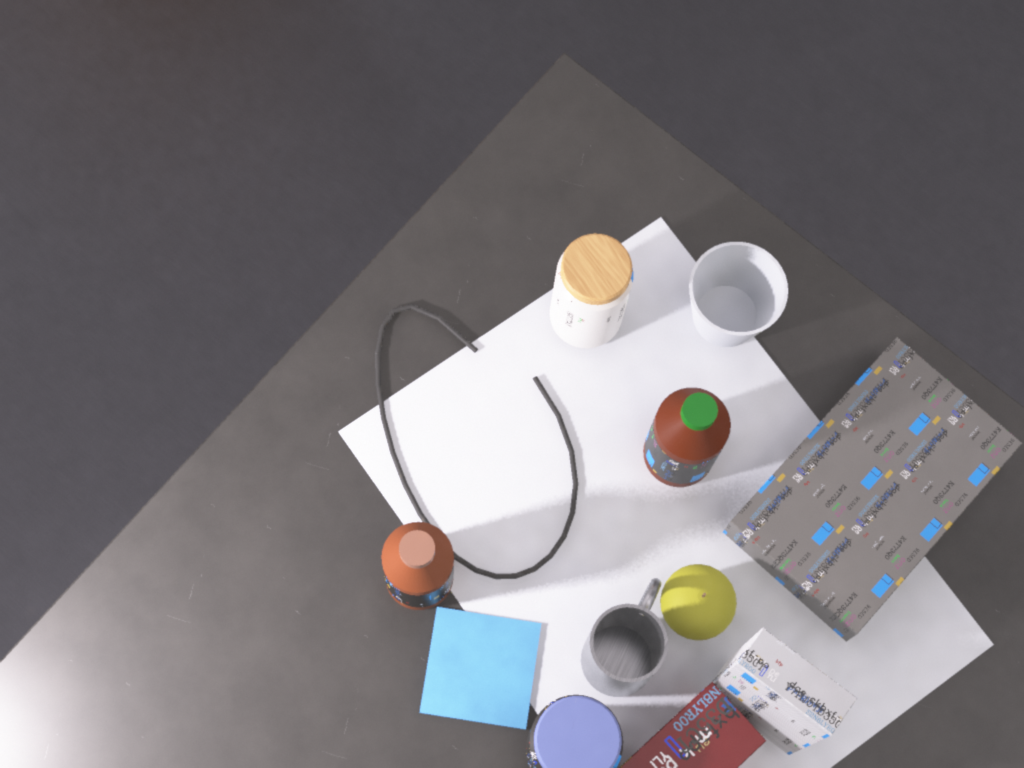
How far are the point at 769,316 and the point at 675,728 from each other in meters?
0.39

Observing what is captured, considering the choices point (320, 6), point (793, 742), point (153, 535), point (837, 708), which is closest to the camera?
point (837, 708)

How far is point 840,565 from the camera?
1.58 metres

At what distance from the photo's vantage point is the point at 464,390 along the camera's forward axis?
1.67m

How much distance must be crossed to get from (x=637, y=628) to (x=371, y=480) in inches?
10.91

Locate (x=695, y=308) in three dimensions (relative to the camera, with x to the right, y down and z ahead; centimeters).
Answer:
(16.5, -6.8, 161.4)

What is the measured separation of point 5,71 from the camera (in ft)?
9.10

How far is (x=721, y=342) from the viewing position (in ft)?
5.45

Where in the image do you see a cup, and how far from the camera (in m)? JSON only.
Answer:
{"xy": [736, 293], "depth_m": 1.698}

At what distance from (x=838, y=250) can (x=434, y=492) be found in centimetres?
127.4

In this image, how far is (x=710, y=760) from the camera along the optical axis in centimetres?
150.5

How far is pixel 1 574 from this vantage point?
255.3 centimetres

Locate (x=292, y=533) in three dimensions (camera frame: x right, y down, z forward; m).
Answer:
(-0.199, 0.136, 1.625)

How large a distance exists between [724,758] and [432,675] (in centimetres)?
26.8

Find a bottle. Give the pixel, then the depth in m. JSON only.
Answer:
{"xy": [418, 565], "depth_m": 1.486}

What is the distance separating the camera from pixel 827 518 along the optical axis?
1593 millimetres

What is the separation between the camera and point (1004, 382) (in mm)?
2685

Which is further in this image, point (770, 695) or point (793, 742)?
point (793, 742)
